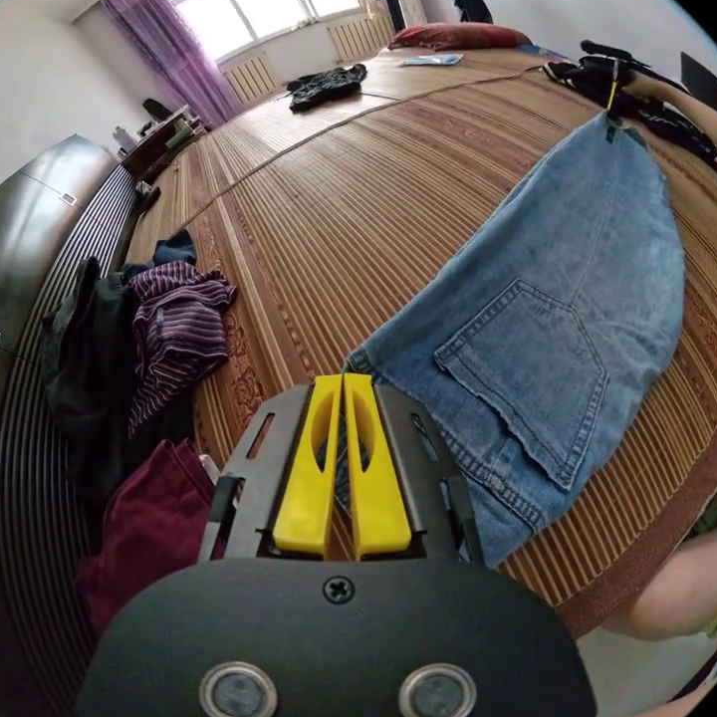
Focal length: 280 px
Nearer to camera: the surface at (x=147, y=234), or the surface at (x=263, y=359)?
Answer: The surface at (x=263, y=359)
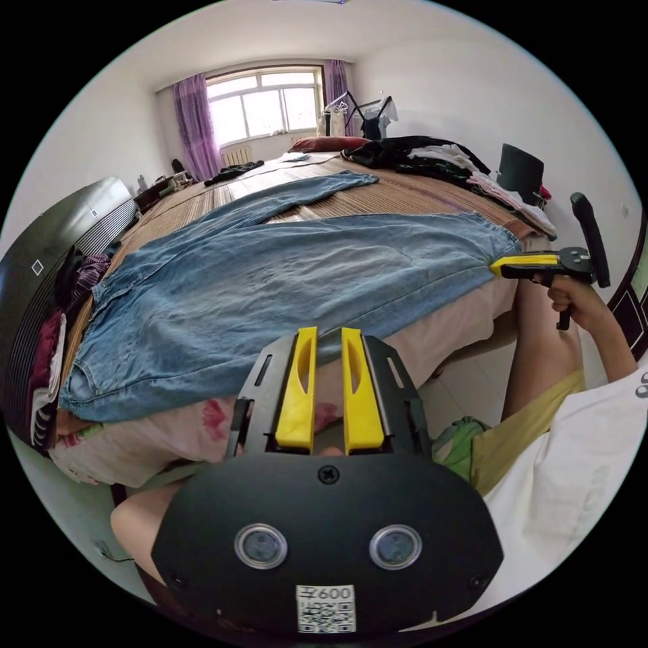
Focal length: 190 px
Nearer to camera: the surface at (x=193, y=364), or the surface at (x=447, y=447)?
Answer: The surface at (x=193, y=364)
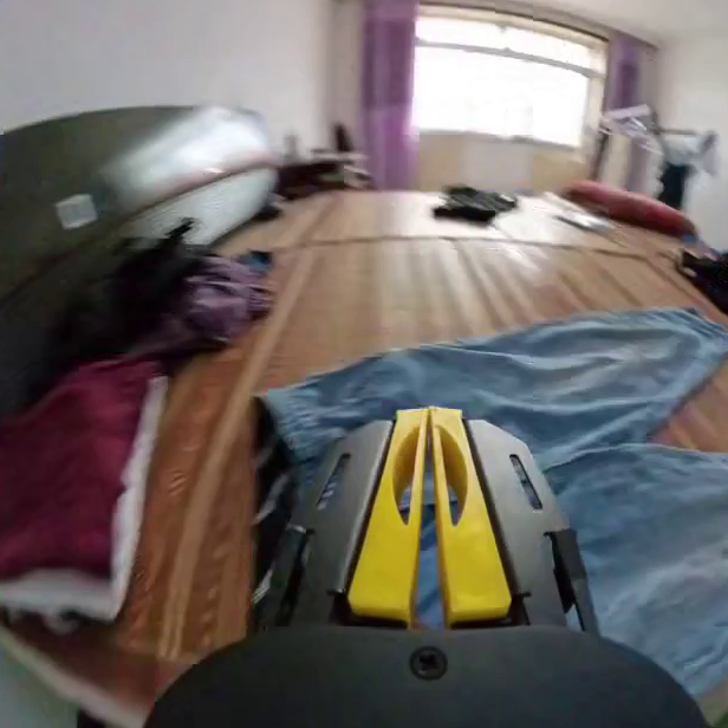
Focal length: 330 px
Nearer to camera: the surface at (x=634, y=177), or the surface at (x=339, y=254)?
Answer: The surface at (x=339, y=254)
